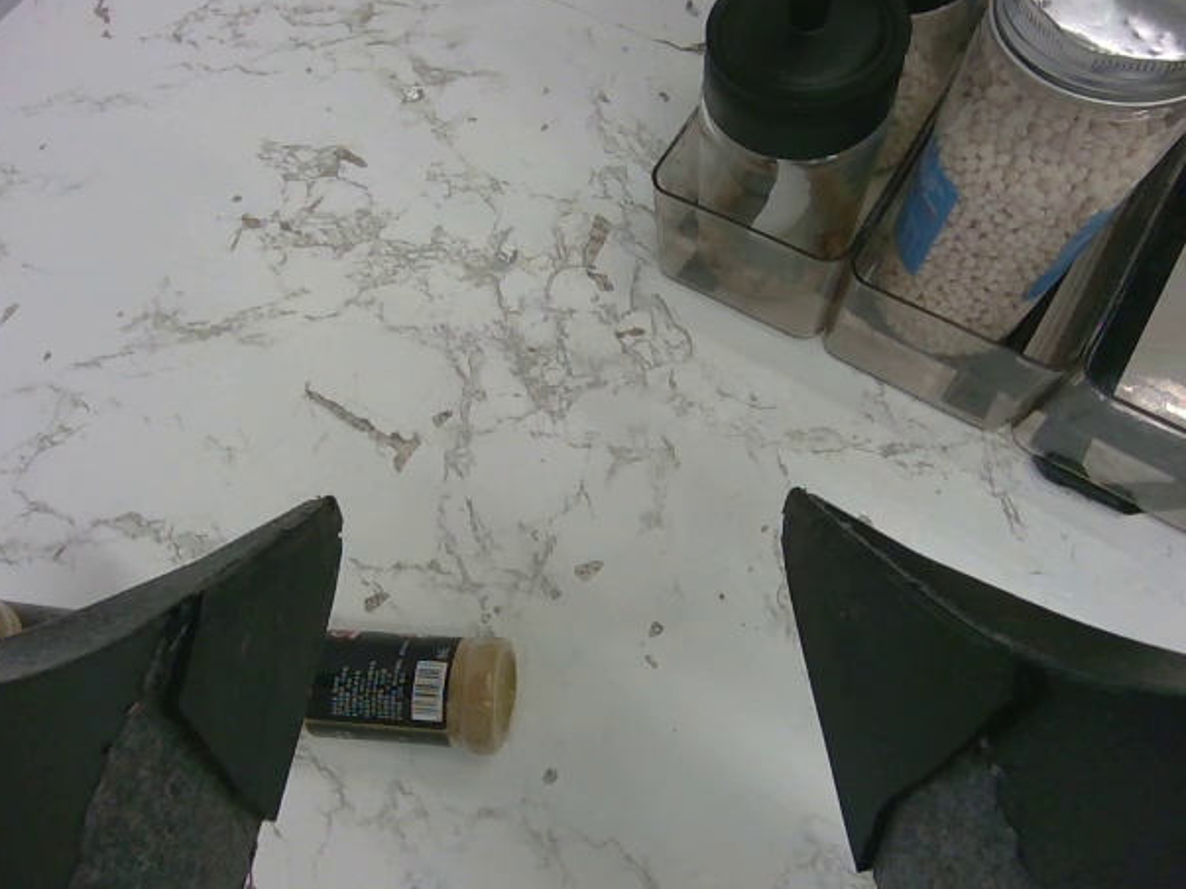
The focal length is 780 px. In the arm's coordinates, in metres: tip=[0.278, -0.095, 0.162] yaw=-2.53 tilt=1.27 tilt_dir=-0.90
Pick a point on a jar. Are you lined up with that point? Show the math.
Jar: pixel (1061, 113)
Where the gripper would land if lowered vertically: (640, 621)
Gap right in the picture ≈ 0.121 m
Gap up in the picture ≈ 0.101 m
Picture right, in the arm's axes = (cos(yaw), sin(yaw)) = (cos(-2.53), sin(-2.53)) = (-0.819, -0.574)
Picture up, in the arm's axes = (-sin(yaw), cos(yaw)) = (0.574, -0.819)
Move = gap right × picture right + gap up × picture up = 0.121 × (-0.819, -0.574) + 0.101 × (0.574, -0.819) = (-0.041, -0.152) m
Target = tip + move = (0.278, -0.095) + (-0.041, -0.152) = (0.237, -0.247) m
Distance to move = √((-0.041)² + (-0.152)²) = 0.157 m
Lined up (within 0.02 m)? 0.157 ≥ 0.02, so no
